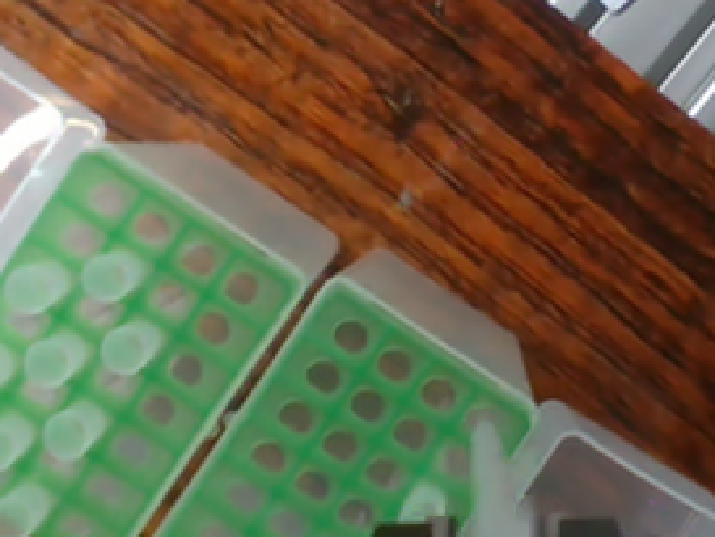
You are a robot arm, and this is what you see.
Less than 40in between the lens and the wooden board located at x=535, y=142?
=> Yes.
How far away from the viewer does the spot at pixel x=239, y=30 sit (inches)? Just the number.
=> 20.7
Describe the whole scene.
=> Two translucent plastic boxes with green, hole-filled racks sit side by side on a dark reddish-brown wooden surface. The left rack has several pale, translucent pieces standing in it, while most of the visible holes in the right one are empty. Silvery-grey metal parts show in the top right corner, and dark gripper tips show at the bottom edge.
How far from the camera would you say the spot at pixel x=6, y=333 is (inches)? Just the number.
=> 16.1
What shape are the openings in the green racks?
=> Round
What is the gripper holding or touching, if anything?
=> Possibly a pale, translucent tube-like piece
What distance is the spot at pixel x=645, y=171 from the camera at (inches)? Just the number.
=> 20.2
